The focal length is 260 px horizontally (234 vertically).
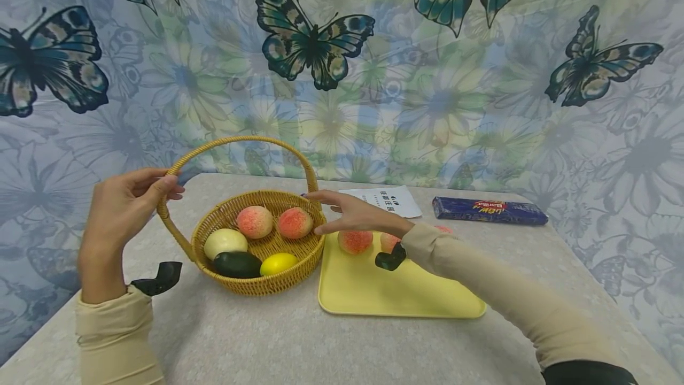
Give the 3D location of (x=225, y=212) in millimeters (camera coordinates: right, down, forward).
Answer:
(-269, 54, 559)

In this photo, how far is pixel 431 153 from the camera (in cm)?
68.9

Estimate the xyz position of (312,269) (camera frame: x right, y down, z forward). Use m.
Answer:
(-0.073, 0.174, 0.507)

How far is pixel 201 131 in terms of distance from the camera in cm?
70.9

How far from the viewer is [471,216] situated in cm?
64.7

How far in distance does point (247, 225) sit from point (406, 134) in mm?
442

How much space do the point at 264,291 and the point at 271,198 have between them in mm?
230

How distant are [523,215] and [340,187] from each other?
1.562 feet

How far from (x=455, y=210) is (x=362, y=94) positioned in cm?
39.0

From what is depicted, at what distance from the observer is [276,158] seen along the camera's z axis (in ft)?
2.408

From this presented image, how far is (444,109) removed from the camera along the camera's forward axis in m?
0.600

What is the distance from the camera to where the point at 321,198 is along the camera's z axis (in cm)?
43.6

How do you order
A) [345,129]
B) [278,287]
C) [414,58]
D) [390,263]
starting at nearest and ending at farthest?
[390,263], [278,287], [414,58], [345,129]

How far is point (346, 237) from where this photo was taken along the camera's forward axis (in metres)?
0.516

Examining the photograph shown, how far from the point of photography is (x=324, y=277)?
0.501 m

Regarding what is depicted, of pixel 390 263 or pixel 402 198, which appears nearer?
pixel 390 263

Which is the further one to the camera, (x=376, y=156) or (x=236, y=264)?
(x=376, y=156)

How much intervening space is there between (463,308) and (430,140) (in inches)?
16.64

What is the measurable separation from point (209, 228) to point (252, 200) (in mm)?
107

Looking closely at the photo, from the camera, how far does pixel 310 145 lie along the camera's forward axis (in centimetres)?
70.2

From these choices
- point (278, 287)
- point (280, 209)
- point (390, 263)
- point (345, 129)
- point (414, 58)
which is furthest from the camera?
point (345, 129)

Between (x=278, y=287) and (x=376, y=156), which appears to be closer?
(x=278, y=287)

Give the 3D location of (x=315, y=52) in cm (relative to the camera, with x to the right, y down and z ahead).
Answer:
(-7.0, -32.0, 53.1)
